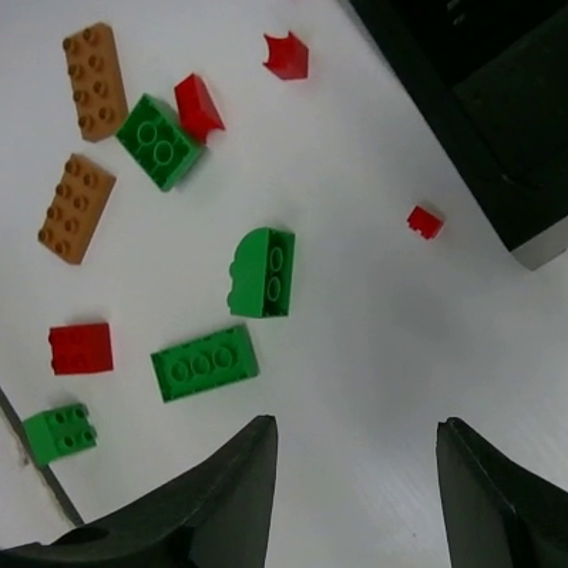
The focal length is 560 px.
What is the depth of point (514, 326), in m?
0.281
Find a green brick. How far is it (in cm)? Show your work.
Pixel: (262, 262)
Edge pixels: (257, 318), (264, 228)
Size in the image = sqrt((264 - 257)^2 + (318 - 228)^2) = 90 px
Real size: about 4.6 cm
Distance = focal length * real size / size in the image = 560 * 4.6 / 90 = 28.6 cm
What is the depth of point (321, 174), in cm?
30.7
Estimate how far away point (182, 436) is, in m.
0.352
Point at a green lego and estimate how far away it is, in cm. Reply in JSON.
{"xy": [151, 134], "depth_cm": 32.3}
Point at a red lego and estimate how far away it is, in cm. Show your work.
Pixel: (81, 348)
Edge pixels: (53, 352), (109, 346)
Size in the image = sqrt((109 - 53)^2 + (352 - 346)^2) = 56 px
Real size: about 3.5 cm
Distance = focal length * real size / size in the image = 560 * 3.5 / 56 = 35.0 cm
